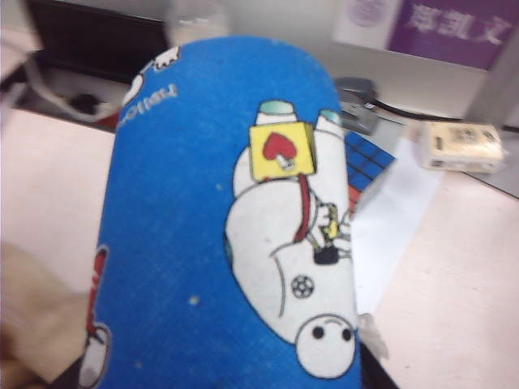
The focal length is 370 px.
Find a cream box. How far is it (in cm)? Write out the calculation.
Pixel: (458, 146)
Edges: (458, 171), (461, 123)
Size in the image = sqrt((461 - 458)**2 + (171 - 123)**2) = 48 px
Real size ~ 5.9 cm
Distance = focal length * real size / size in the image = 370 * 5.9 / 48 = 45.5 cm
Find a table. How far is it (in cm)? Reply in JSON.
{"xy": [454, 276], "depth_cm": 36.7}
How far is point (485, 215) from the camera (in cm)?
40.8
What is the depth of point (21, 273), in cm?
36.6
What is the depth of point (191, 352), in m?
0.070
